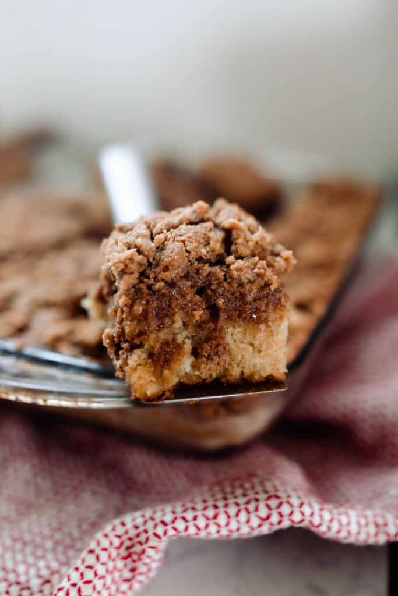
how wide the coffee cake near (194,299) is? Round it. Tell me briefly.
From the image, the width of the coffee cake near (194,299) is estimated at 6 centimetres.
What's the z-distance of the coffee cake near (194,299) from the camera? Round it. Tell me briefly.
From the lens, the coffee cake near (194,299) is about 31 centimetres away.
